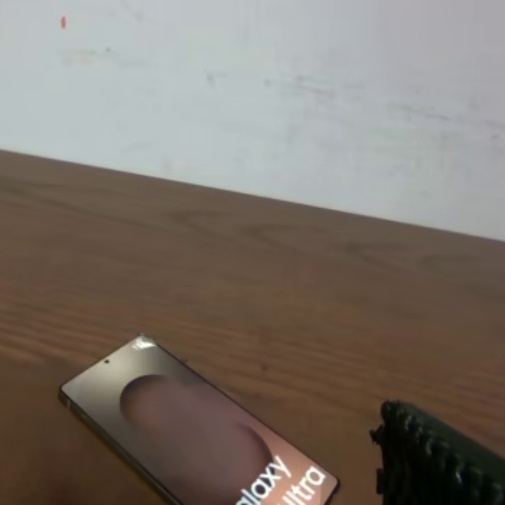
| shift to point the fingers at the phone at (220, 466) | 0.8 in to the right, 6.2 in down |
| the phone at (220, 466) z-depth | 10.9 in |
